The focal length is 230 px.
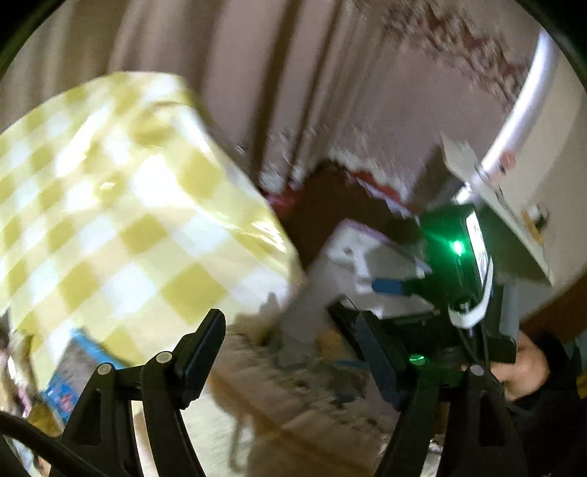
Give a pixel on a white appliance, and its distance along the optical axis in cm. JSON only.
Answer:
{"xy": [362, 260], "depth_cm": 43.6}

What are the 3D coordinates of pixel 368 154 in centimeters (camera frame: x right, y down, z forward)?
(55.0, -68.8, 140.2)

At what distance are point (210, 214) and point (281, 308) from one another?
14.7 cm

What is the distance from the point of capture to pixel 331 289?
1.407ft

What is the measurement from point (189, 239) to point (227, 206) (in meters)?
0.062

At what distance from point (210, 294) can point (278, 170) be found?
0.922 meters

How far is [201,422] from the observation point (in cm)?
14.1

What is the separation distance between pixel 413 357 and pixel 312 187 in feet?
5.091

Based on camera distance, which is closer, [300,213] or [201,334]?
[201,334]

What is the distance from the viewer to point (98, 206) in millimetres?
241

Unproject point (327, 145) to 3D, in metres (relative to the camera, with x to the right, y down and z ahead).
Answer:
(0.248, -0.719, 1.377)

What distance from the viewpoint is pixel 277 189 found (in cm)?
113.1

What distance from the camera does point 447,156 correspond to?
549 mm

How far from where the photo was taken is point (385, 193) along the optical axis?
1.555 meters

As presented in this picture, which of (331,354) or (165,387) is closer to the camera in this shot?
(165,387)

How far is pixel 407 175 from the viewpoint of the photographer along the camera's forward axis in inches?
52.72

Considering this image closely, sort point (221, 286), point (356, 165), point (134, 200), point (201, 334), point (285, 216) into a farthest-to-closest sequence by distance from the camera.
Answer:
point (356, 165) → point (285, 216) → point (134, 200) → point (221, 286) → point (201, 334)

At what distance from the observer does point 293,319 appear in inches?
14.32

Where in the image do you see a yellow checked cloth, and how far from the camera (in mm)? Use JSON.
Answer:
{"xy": [121, 213], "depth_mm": 247}

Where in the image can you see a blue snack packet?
[70, 382]
